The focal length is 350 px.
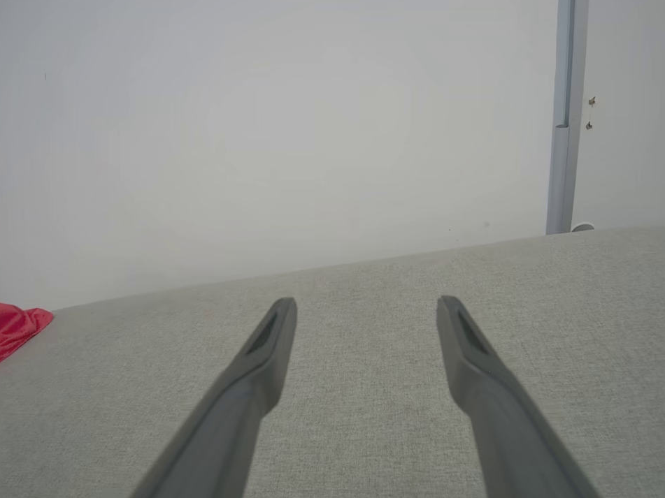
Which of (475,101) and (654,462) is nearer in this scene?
(654,462)

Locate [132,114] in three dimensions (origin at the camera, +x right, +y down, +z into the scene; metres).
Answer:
(-0.325, -0.219, 0.582)

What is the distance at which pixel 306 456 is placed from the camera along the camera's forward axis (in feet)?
0.779

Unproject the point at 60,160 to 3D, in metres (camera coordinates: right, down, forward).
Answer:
(-0.485, -0.157, 0.641)

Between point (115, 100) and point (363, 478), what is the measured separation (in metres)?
0.642

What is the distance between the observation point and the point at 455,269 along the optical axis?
0.391m

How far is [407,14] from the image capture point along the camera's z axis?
0.469m

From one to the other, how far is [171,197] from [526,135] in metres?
0.614

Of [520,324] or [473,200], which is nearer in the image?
[520,324]

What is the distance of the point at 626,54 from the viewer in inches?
18.83

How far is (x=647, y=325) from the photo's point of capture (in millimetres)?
255

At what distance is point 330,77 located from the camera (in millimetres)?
518

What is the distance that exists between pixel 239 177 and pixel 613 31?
627mm

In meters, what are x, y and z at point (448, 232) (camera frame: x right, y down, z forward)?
(0.210, -0.030, 0.614)

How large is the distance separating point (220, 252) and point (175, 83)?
301 mm

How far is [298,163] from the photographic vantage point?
23.10 inches

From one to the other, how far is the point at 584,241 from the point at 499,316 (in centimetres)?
19.0

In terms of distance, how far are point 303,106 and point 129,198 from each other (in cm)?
37.0

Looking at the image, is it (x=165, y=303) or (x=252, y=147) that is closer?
(x=165, y=303)

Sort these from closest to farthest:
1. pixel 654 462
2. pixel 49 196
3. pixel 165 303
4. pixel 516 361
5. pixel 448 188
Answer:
pixel 654 462, pixel 516 361, pixel 165 303, pixel 448 188, pixel 49 196

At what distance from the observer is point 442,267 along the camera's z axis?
0.400 meters

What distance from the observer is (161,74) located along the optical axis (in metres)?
0.546

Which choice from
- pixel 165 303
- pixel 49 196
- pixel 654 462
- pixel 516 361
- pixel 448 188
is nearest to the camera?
pixel 654 462
